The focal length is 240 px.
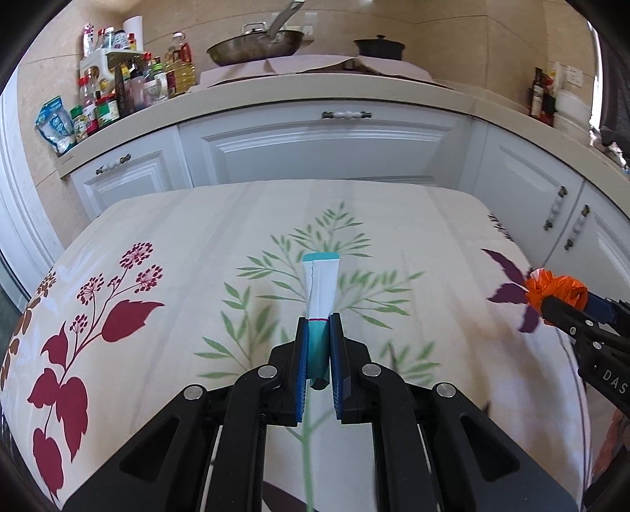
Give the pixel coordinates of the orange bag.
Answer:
(551,289)

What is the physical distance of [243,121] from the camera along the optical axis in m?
0.455

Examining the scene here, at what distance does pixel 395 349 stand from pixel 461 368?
0.184 feet

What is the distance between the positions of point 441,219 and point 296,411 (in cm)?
29.9

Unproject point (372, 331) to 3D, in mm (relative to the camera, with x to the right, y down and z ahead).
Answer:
(41, 51, 176)

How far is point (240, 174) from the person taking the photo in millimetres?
546

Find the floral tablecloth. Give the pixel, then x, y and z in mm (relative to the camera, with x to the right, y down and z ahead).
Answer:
(177, 244), at (-175, -24, 263)

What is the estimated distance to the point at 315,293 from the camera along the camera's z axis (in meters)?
0.130

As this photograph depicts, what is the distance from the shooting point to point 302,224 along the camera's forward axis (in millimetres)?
280

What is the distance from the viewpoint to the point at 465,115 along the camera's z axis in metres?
0.513

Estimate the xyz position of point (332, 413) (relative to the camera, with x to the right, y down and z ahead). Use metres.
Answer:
(0.009, 0.094, 0.132)

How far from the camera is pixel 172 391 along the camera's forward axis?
0.445 feet

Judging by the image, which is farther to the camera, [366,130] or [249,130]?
[366,130]

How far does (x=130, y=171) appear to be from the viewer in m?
0.438

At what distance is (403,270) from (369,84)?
1.527ft

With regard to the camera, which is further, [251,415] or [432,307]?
[432,307]

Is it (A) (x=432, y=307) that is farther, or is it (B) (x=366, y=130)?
(B) (x=366, y=130)

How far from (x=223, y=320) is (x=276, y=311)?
0.149 ft

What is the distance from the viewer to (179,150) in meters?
0.453
